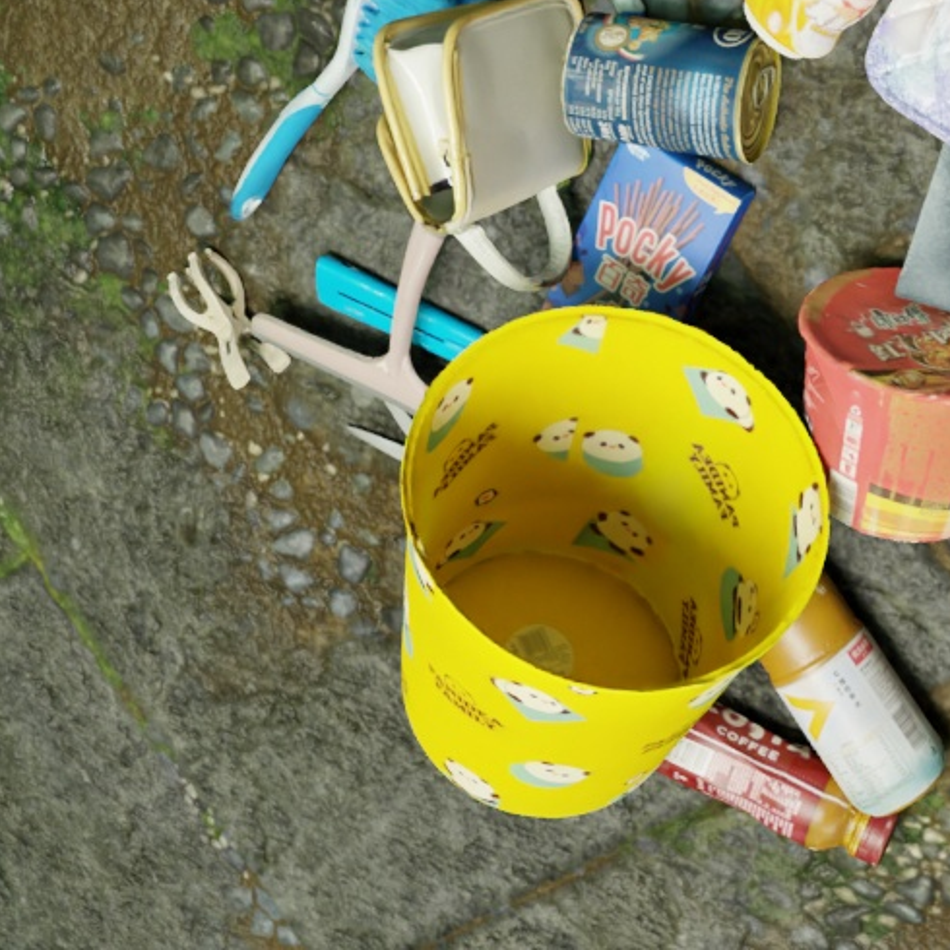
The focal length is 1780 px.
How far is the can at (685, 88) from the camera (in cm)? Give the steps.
Edge pixels: (563, 68), (779, 101)
True span ~ 12.6 cm
Span in pixels = sqrt((779 - 563)**2 + (101 - 68)**2) = 219 px
Distance = focal length * true span / span in pixels = 1780 * 12.6 / 219 = 102.4 cm
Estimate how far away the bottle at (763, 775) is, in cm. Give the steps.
Edge pixels: (685, 735), (889, 839)
True span ~ 14.8 cm
Span in pixels = sqrt((889 - 685)**2 + (839 - 735)**2) = 229 px
Distance = focal length * true span / span in pixels = 1780 * 14.8 / 229 = 115.0 cm
